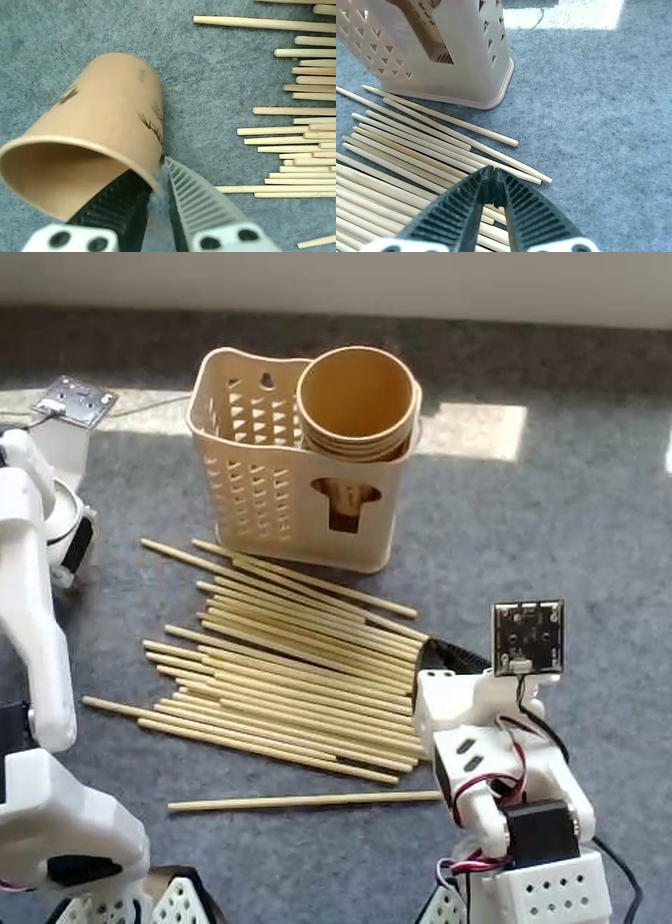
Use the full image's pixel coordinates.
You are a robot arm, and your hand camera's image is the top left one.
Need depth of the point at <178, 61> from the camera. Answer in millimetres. 174 mm
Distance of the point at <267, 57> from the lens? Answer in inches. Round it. 7 in
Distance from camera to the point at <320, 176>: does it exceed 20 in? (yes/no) No
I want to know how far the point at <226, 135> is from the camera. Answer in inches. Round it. 7 in
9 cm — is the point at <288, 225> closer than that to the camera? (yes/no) No
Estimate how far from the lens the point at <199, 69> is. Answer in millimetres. 174 mm
